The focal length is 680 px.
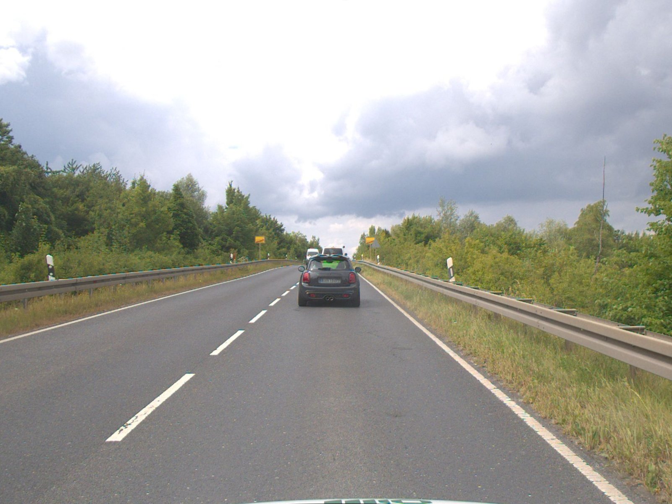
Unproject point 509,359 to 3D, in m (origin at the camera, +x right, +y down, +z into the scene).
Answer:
(2.20, 1.30, 8.58)

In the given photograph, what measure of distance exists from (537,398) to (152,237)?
109 ft

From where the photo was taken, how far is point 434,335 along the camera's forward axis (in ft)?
40.8

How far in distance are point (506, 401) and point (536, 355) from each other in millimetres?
1701

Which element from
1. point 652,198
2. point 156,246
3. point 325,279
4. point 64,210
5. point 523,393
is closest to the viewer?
point 523,393

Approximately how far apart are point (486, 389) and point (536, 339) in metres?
2.66

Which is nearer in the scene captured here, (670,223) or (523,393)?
(523,393)

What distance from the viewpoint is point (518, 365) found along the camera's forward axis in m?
8.31

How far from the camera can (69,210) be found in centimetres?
6878

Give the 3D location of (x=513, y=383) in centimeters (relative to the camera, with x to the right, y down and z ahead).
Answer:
(203, 143, 775)

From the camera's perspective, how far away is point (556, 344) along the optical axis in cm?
919

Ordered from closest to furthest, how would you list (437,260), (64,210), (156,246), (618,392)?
(618,392) < (437,260) < (156,246) < (64,210)

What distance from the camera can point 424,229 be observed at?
71.7 meters

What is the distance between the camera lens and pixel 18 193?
163ft

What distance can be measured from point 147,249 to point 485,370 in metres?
29.5

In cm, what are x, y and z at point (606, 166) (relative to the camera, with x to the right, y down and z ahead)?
(779, -236, 1946)

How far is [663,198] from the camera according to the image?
1060 centimetres

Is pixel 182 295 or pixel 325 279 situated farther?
pixel 182 295

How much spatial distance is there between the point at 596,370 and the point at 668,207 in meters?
4.09

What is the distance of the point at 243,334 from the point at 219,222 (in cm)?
6272

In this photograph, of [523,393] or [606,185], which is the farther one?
[606,185]

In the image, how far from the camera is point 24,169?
163ft

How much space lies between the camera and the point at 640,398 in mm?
6045
